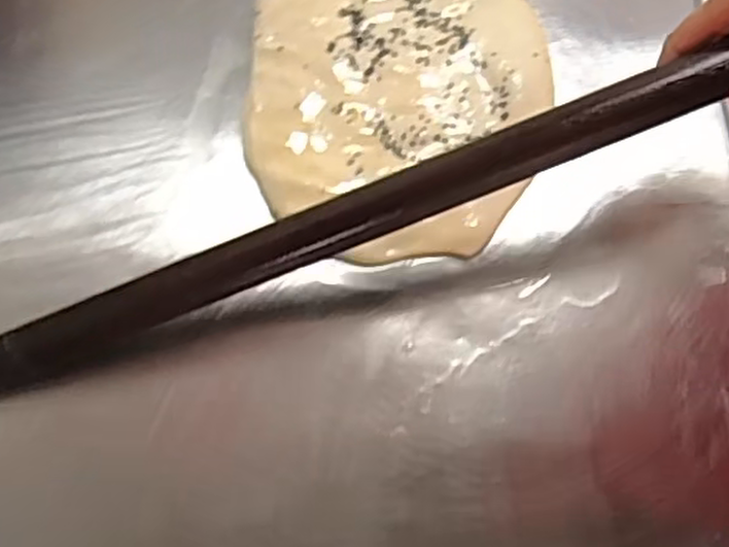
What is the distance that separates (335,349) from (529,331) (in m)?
0.134

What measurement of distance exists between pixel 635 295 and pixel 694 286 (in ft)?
0.141

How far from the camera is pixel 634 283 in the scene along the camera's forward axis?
0.527m

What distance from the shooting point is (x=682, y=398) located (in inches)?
20.19

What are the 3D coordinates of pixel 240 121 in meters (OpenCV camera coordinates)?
(-0.093, -0.114, 0.572)

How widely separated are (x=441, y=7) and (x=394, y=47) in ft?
0.167

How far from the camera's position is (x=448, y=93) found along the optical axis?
1.822 ft

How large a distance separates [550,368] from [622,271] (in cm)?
8.7

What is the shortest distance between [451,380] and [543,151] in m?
0.167

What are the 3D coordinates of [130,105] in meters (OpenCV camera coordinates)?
(-0.177, -0.127, 0.581)

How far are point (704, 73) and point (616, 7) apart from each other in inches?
8.16

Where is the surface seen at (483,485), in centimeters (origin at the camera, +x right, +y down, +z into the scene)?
(7.8, 13.9, 49.7)

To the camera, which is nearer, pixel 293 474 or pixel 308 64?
pixel 293 474

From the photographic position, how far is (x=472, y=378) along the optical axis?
1.673ft

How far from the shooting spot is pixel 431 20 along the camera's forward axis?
0.576 metres

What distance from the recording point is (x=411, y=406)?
50.6cm

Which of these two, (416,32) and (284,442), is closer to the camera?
(284,442)

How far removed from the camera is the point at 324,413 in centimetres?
50.3

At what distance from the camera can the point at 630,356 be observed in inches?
20.45

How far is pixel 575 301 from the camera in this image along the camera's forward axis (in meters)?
0.524

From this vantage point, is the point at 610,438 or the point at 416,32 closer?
the point at 610,438
